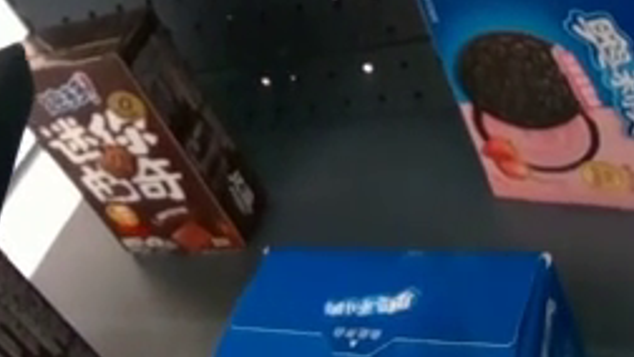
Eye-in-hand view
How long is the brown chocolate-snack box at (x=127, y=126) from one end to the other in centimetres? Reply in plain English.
Maybe 15.7cm.
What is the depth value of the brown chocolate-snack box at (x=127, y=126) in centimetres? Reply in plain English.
Roughly 44.3cm from the viewpoint.
